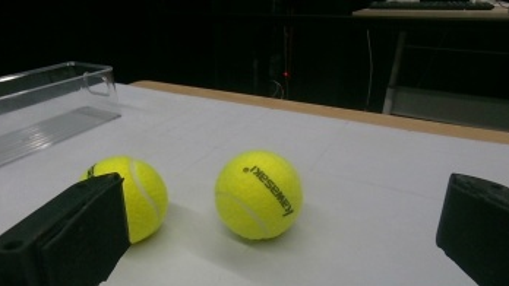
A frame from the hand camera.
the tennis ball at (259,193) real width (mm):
61
